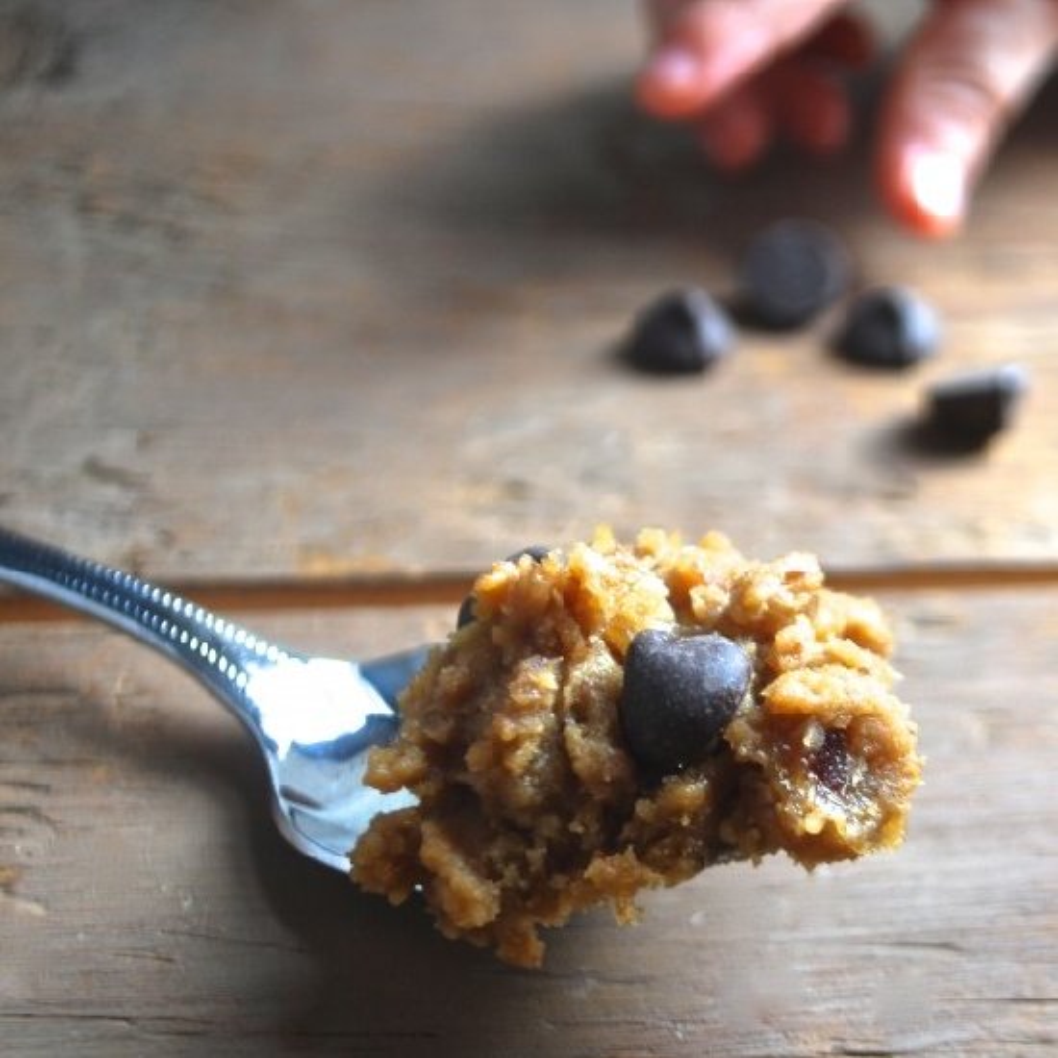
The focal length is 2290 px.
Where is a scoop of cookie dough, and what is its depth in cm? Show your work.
Pixel: (595, 749)
Opposite edges: (352, 853), (887, 660)
Size in the image = √((887 − 352)² + (853 − 660)²) = 569 px
Physical size ≈ 4.4 cm
Depth = focal length × physical size / size in the image = 2290 × 4.4 / 569 = 17.7 cm
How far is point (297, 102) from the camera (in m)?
0.25
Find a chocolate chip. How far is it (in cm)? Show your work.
Pixel: (680, 695)
Opposite edges: (643, 764), (714, 633)
Size in the image = √((714 − 643)² + (764 − 633)²) = 149 px
Physical size ≈ 1.1 cm
Depth = focal length × physical size / size in the image = 2290 × 1.1 / 149 = 16.9 cm
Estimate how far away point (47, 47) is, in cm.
25.5
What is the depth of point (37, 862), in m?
0.19
